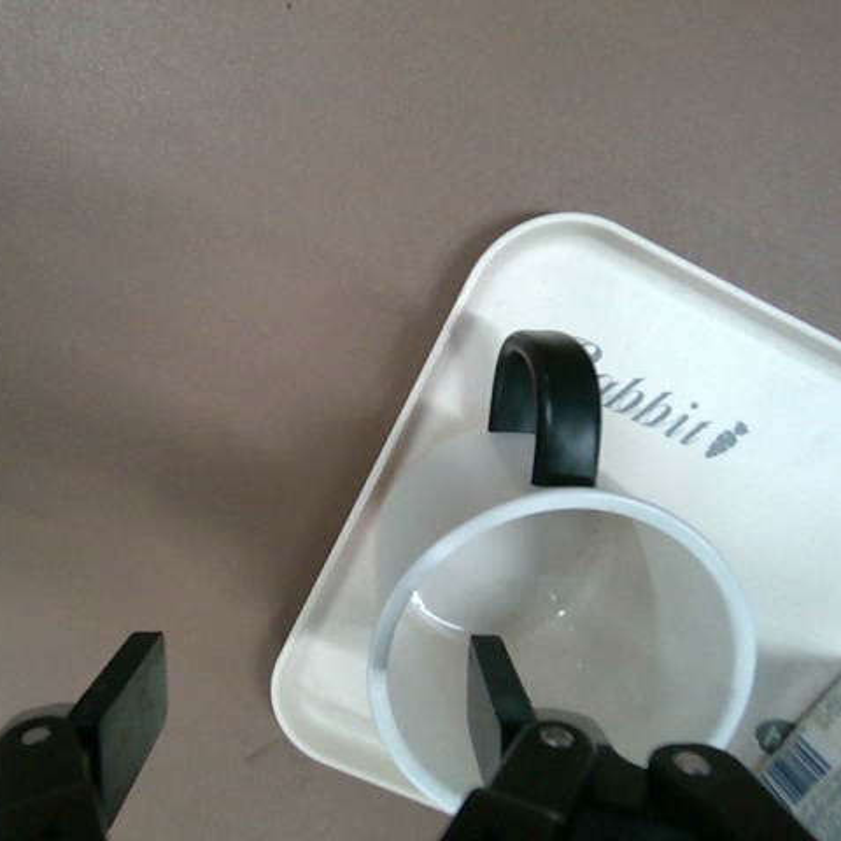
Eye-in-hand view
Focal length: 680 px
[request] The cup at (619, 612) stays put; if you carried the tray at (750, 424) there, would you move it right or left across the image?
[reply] left
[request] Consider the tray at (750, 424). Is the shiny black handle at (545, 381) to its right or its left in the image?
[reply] left
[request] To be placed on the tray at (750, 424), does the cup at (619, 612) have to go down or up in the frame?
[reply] up
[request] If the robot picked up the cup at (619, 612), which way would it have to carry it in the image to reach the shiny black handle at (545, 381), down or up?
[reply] up
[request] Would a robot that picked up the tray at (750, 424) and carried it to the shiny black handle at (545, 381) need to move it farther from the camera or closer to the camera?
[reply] closer
